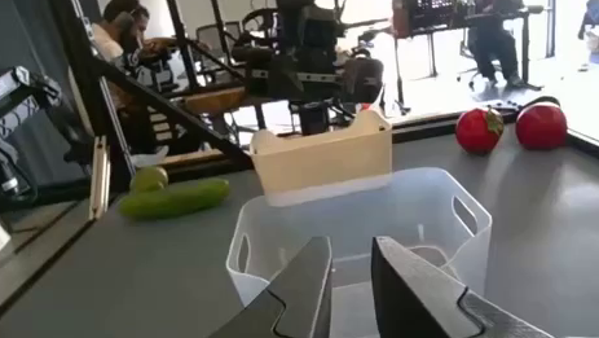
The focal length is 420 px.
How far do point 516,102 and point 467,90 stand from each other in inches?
115.54

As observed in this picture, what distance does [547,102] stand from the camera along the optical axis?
0.59 m

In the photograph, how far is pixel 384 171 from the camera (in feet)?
1.88

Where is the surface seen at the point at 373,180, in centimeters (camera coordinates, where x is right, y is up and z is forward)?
(7.2, -1.2, 40.3)

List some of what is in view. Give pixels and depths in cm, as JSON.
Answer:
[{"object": "table", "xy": [493, 16], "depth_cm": 320.3}]

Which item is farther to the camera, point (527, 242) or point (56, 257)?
point (56, 257)

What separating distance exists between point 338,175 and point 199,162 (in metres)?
0.31

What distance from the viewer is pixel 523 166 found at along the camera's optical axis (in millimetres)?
553

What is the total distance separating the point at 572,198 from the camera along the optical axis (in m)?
0.45

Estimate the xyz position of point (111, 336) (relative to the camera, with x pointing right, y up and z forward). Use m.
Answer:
(-0.169, -0.151, 0.380)

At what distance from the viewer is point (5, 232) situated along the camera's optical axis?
2.49 metres

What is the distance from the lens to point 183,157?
799 mm

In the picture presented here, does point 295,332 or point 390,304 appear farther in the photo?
point 390,304

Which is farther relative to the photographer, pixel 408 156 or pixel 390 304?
pixel 408 156

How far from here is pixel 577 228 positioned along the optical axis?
399 millimetres

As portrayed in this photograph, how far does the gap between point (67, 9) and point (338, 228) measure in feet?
1.90

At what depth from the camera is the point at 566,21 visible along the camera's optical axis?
11.619 feet

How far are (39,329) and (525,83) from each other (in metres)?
3.83
